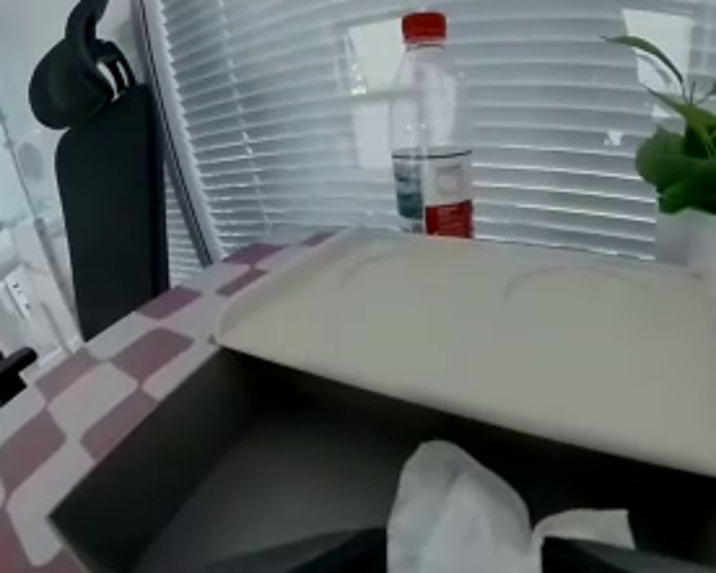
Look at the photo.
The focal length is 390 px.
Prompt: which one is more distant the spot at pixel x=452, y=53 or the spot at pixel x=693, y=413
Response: the spot at pixel x=452, y=53

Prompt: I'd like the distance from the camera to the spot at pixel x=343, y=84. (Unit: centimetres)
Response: 50.8 cm

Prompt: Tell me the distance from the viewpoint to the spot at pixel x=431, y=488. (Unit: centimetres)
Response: 13.8 cm

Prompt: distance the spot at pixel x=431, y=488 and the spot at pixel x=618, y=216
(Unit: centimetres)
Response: 39.1 cm

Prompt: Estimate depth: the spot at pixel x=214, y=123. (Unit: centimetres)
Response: 67.2 cm

